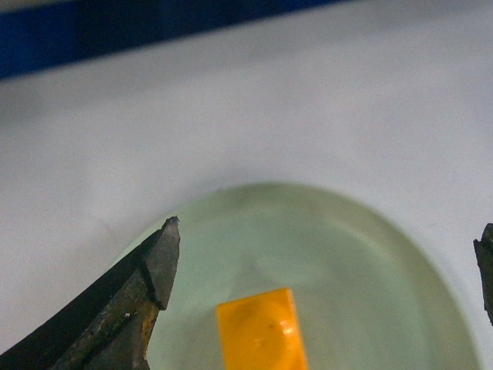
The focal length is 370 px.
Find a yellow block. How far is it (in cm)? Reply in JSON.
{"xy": [260, 331], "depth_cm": 13.0}
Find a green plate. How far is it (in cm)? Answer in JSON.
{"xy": [376, 307], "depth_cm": 18.0}
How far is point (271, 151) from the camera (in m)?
0.22
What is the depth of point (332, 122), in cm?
22.8
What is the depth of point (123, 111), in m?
0.23
